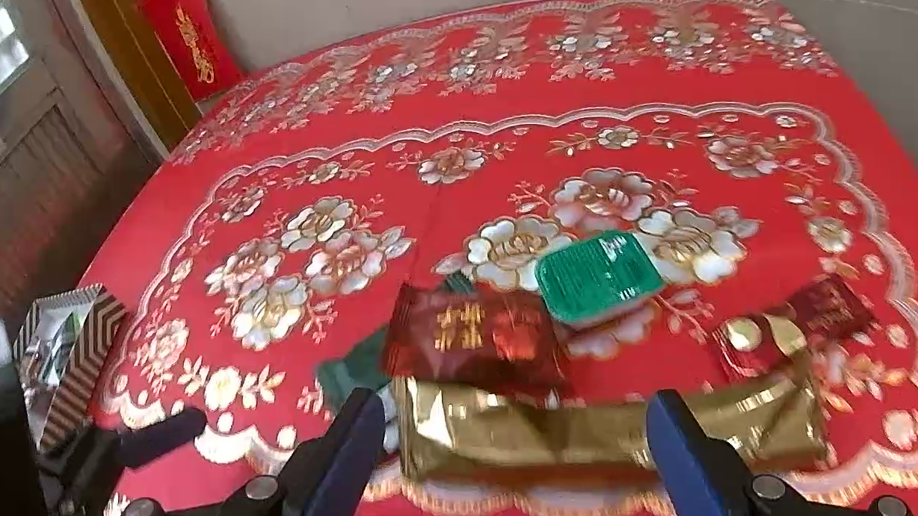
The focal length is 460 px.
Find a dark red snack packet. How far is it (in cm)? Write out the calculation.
Pixel: (488, 340)
Opposite edges: (387, 332), (559, 346)
Size in pixels = √((559 − 387)² + (346 − 332)²) = 173 px
True size ≈ 7.4 cm
Depth = focal length × true size / size in pixels = 460 × 7.4 / 173 = 19.7 cm
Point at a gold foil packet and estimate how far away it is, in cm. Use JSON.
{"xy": [454, 430], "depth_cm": 16.7}
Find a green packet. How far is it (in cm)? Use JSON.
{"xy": [359, 370], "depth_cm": 21.1}
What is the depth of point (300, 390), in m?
0.223
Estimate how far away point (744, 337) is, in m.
0.180
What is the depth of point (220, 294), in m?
0.287
